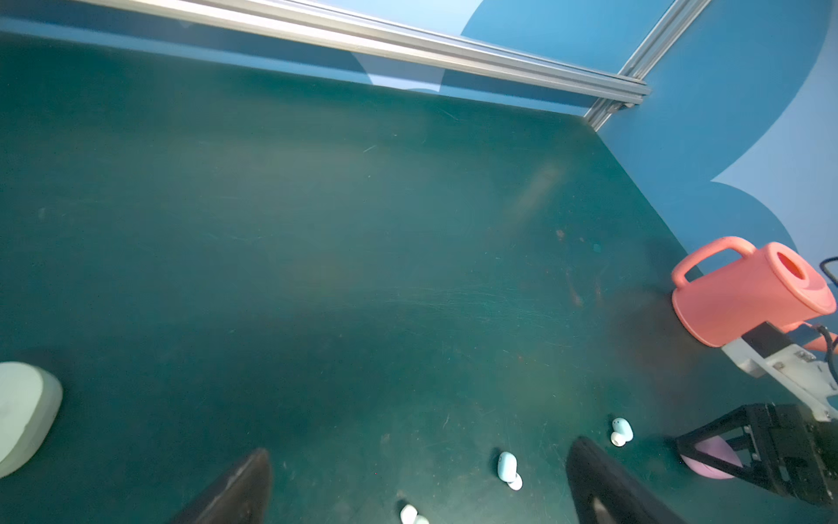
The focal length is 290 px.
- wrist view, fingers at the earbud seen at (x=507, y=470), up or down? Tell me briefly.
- Down, in the camera frame.
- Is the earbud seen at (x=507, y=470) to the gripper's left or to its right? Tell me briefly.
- Easy: right.
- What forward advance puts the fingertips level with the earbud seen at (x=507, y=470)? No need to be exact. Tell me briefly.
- 10 centimeters in the pointing direction.
